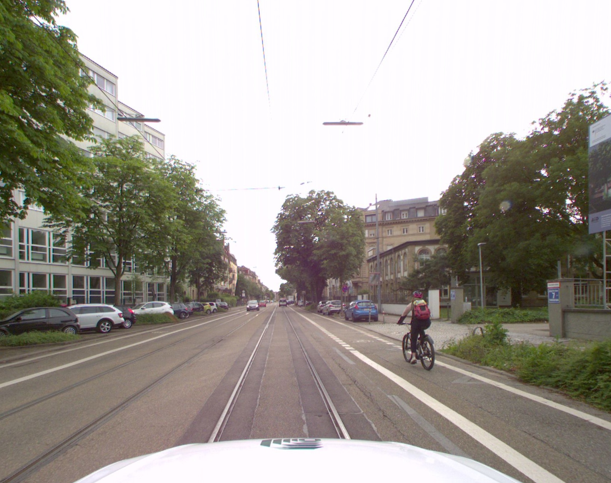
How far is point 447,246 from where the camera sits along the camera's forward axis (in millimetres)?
43477

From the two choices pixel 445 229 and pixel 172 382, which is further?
pixel 445 229

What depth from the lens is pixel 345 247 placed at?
110 feet

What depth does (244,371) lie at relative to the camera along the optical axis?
24.7ft

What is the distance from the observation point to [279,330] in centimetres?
1747

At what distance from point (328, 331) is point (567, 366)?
11585mm

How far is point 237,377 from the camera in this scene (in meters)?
6.86

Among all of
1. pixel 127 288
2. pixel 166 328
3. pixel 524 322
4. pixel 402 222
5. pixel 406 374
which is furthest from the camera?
pixel 402 222

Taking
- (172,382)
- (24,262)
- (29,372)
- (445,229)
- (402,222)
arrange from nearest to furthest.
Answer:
(172,382) < (29,372) < (24,262) < (445,229) < (402,222)

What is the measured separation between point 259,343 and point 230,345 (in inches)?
41.0

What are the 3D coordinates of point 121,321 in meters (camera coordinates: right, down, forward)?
(-9.79, 4.14, 18.75)

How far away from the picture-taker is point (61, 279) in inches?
1317

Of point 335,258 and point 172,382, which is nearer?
point 172,382

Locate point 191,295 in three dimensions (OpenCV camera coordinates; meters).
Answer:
(-21.33, 9.84, 67.22)

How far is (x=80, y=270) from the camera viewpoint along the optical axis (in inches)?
1354

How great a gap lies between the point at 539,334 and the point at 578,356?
862 cm

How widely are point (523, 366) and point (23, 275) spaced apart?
118 feet

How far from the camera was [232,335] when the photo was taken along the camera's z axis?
15571 millimetres

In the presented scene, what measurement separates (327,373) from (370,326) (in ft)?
44.7

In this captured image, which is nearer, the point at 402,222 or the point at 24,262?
the point at 24,262

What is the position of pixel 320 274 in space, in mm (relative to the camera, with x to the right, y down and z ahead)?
(1799, 4163, 46212)

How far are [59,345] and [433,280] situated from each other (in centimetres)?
3208

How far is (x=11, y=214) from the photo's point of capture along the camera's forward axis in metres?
14.2
